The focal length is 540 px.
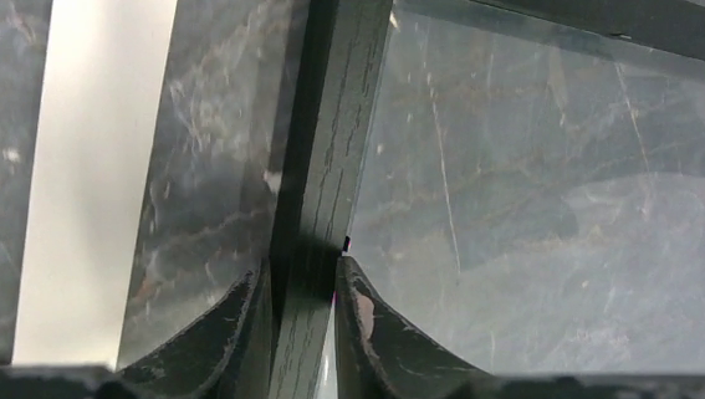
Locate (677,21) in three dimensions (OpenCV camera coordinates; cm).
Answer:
(11.5, -6.3, 20.0)

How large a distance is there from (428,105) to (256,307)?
0.086m

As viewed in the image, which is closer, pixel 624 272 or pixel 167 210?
pixel 167 210

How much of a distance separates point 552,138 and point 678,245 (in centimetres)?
10.3

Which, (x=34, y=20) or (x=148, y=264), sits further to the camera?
(x=148, y=264)

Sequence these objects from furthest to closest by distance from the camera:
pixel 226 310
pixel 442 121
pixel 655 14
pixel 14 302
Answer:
pixel 655 14 → pixel 442 121 → pixel 14 302 → pixel 226 310

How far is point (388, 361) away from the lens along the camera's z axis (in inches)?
3.11

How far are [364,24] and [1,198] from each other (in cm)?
9.7

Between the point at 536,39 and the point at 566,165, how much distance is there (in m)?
0.049

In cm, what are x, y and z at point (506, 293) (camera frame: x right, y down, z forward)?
(5.7, 3.5, 20.4)

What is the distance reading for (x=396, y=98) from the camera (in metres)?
0.155

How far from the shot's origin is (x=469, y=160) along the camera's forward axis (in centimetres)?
17.5

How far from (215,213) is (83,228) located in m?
0.033

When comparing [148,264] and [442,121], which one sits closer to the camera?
[148,264]

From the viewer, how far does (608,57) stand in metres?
0.190

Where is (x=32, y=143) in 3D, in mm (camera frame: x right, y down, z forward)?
(-71, -12, 114)

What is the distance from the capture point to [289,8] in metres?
0.132

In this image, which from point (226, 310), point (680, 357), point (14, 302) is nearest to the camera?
point (226, 310)

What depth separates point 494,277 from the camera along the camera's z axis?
19.8 cm

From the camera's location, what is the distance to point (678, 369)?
0.933ft

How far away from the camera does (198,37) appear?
0.407 ft

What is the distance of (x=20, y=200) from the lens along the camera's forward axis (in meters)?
0.116

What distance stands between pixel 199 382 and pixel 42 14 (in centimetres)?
8.7
